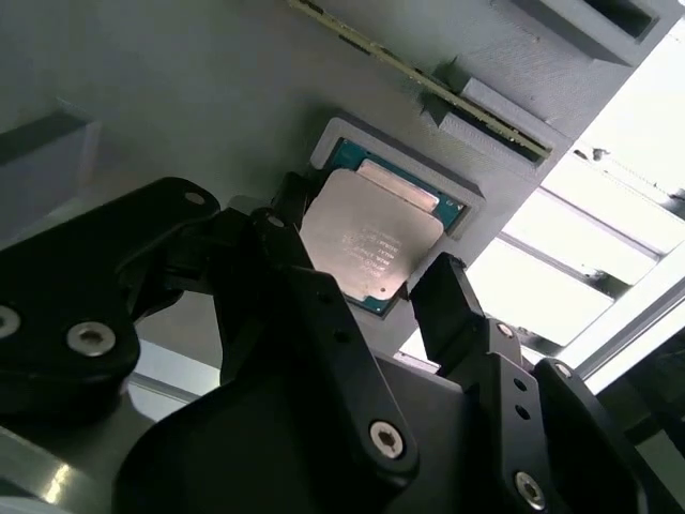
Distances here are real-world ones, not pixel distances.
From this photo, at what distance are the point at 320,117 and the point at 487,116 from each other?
53 millimetres

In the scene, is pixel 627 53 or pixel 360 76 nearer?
pixel 627 53

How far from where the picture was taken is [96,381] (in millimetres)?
55

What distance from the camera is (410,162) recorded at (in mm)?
134

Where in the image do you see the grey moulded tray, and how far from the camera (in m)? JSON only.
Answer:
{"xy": [161, 96], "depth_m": 0.136}

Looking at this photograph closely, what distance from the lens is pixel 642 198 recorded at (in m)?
0.156

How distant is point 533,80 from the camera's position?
0.421ft

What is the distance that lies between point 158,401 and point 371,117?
184mm

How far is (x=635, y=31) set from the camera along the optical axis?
3.99 inches

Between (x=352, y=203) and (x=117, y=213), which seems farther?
(x=352, y=203)

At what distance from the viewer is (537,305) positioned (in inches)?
7.21

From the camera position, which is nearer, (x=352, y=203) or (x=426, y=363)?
(x=352, y=203)

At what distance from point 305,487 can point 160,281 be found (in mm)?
58

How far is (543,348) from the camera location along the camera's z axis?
0.198m

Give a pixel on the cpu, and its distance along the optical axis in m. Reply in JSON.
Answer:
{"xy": [375, 230], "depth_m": 0.141}

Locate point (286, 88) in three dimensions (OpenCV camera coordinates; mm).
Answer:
(-17, -53, 134)

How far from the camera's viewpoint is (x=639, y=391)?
117.5 cm

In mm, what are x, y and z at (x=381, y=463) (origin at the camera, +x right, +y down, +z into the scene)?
(6, 28, 57)

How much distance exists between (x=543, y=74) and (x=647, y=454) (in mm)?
1831
